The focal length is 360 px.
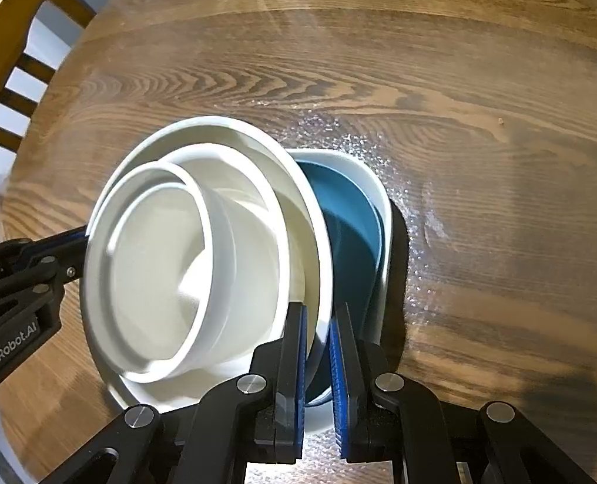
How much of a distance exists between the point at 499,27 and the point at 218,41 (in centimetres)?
21.9

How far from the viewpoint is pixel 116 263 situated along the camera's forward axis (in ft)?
0.47

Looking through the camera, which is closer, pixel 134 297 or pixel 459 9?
pixel 134 297

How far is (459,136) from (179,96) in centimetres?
20.8

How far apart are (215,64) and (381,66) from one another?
13.1 centimetres

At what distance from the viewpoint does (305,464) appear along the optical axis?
16.8cm

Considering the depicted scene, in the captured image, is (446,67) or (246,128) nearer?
(246,128)

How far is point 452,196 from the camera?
0.18 m

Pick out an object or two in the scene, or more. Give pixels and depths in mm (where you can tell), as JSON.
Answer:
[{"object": "large white bowl", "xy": [220, 128], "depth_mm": 133}, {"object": "blue-lined bowl", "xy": [349, 223]}, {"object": "smallest", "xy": [161, 270], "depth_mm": 152}]

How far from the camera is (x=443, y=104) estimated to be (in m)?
0.19

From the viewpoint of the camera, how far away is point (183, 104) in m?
0.26

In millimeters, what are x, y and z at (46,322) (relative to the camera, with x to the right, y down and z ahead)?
(-92, 31, 107)

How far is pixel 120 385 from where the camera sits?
0.425 ft

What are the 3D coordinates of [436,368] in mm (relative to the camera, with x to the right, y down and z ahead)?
(67, 63, 160)

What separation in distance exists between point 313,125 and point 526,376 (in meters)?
0.18

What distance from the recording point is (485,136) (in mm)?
178

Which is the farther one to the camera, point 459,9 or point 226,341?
point 459,9

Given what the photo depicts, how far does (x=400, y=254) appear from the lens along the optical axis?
17.9 cm
